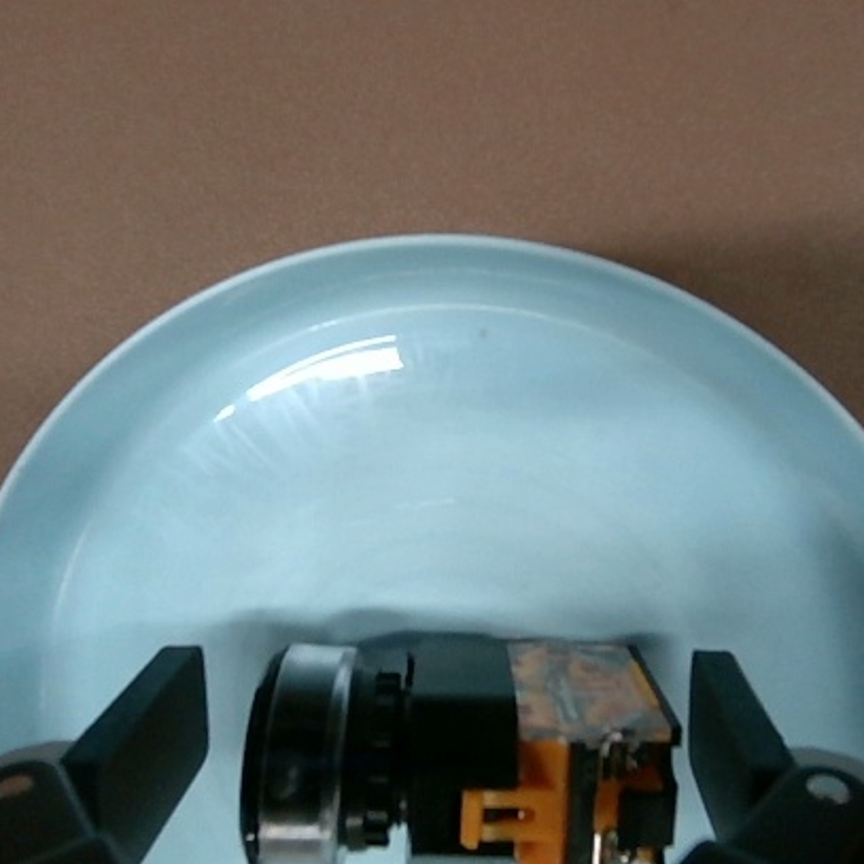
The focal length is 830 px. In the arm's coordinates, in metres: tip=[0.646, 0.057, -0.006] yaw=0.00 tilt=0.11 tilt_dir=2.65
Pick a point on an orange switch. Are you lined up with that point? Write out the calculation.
Orange switch: at (514, 748)
Going straight down, the gripper lands at: (447, 695)
Offset right in the picture ≈ 0.017 m
Offset up in the picture ≈ 0.008 m (as if seen from straight overhead; perspective puts the point's pixel below the landing spot)
Picture right, in the arm's axes = (cos(yaw), sin(yaw)) = (cos(0.00), sin(0.00)) = (1.000, 0.000)
Picture up, in the arm's axes = (-sin(yaw), cos(yaw)) = (0.000, 1.000)
Move = offset right * picture right + offset up * picture up = 0.017 * (1.000, 0.000) + 0.008 * (0.000, 1.000) = (0.017, 0.008) m
New position = tip + move = (0.646, 0.057) + (0.017, 0.008) = (0.663, 0.065) m
Length of the move = sqrt(0.017^2 + 0.008^2) = 0.019 m
Lined up (within 0.02 m)? 0.019 < 0.02, so yes
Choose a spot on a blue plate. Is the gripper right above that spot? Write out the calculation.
Blue plate: at (451, 438)
Going straight down, the gripper lands at: (447, 695)
Offset right in the picture ≈ 0.003 m
Offset up in the picture ≈ 0.053 m
Picture right, in the arm's axes = (cos(yaw), sin(yaw)) = (cos(0.00), sin(0.00)) = (1.000, 0.000)
Picture up, in the arm's axes = (-sin(yaw), cos(yaw)) = (0.000, 1.000)
Move = offset right * picture right + offset up * picture up = 0.003 * (1.000, 0.000) + 0.053 * (0.000, 1.000) = (0.003, 0.053) m
New position = tip + move = (0.646, 0.057) + (0.003, 0.053) = (0.649, 0.110) m
Length of the move = sqrt(0.003^2 + 0.053^2) = 0.053 m
Lined up (within 0.02 m)? 0.053 >= 0.02, so no
